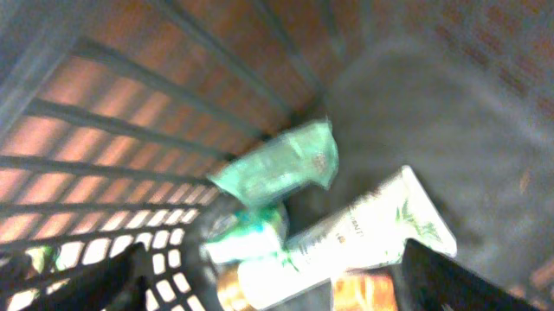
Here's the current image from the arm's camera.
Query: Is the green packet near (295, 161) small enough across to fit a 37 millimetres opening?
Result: No.
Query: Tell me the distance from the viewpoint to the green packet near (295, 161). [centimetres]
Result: 25.4 centimetres.
